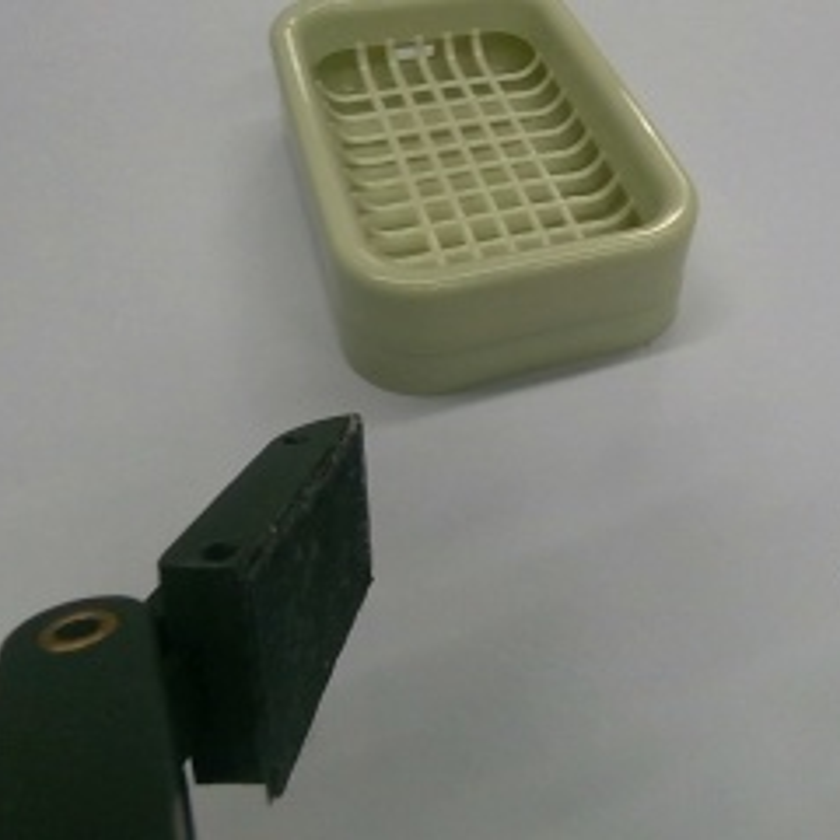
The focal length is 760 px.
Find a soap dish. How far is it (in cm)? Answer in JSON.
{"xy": [502, 187], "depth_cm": 19.4}
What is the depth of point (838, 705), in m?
0.14
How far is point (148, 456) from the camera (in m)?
0.16
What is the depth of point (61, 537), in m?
0.15
